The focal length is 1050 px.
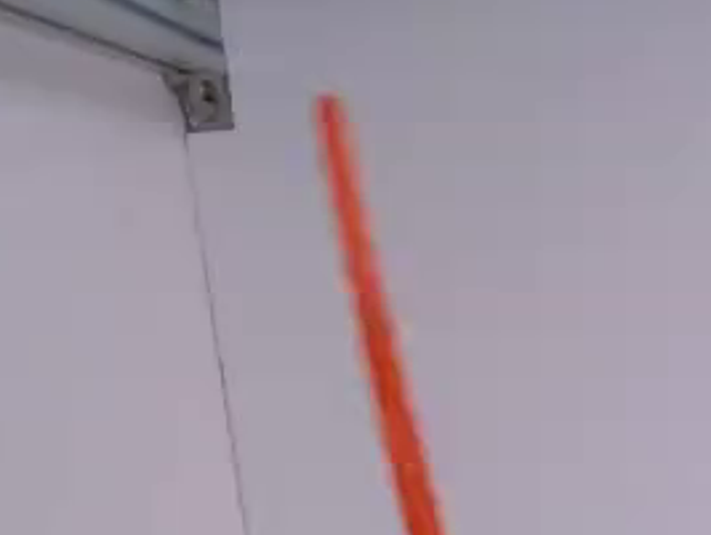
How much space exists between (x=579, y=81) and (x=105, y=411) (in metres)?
0.415

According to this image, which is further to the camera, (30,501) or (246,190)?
(246,190)

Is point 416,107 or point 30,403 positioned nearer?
point 30,403

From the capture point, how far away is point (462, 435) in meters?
0.826

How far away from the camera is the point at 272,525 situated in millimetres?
863

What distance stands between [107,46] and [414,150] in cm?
23.3

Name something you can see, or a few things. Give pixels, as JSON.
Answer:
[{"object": "strap", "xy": [400, 461]}]

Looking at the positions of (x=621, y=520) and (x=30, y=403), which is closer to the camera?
(x=30, y=403)

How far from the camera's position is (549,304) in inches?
31.76

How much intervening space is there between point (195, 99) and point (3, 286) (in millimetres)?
310

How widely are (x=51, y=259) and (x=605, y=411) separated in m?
0.417

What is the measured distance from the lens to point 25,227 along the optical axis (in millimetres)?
612

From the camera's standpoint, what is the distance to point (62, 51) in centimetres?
68.6

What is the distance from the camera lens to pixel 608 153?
0.793 meters

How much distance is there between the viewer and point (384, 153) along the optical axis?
83.0cm

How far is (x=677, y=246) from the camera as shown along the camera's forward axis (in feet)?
2.571

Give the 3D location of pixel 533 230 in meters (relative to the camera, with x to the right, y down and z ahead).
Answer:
(0.138, -0.029, 0.807)

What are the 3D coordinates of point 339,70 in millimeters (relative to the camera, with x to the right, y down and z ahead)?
(-9, -149, 836)
